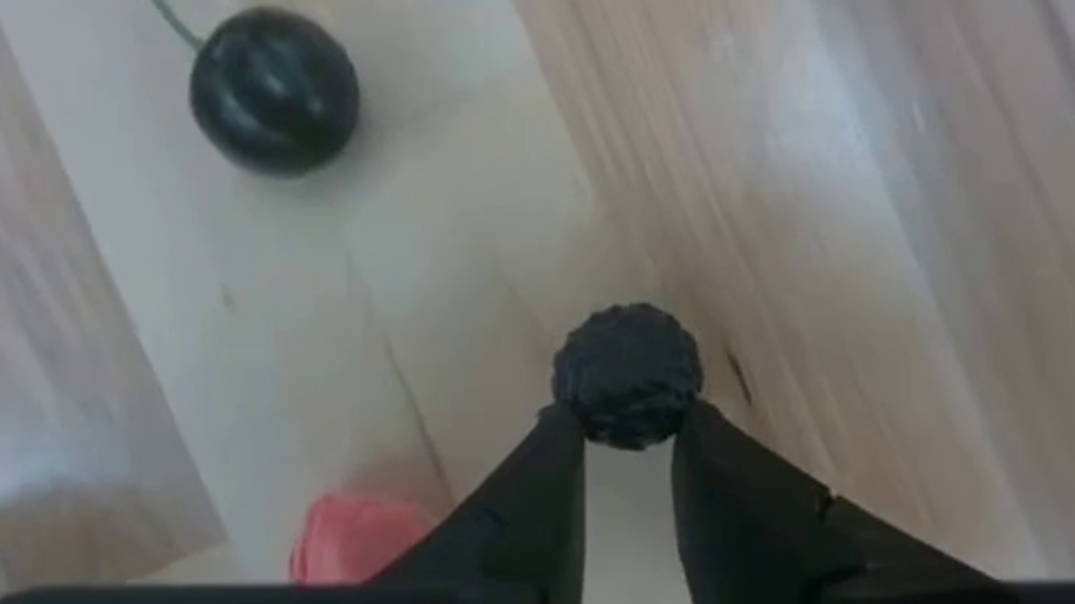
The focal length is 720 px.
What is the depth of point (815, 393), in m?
0.12
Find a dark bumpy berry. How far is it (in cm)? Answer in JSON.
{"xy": [627, 368], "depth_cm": 10.6}
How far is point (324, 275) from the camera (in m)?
0.13
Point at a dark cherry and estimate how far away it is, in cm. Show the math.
Pixel: (277, 90)
Endpoints: (196, 125), (259, 7)
Size in pixels = sqrt((259 - 196)^2 + (125 - 7)^2) = 134 px
True size: about 2.0 cm
Depth = focal length * true size / size in pixels = 720 * 2.0 / 134 = 10.7 cm
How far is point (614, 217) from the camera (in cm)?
12.1
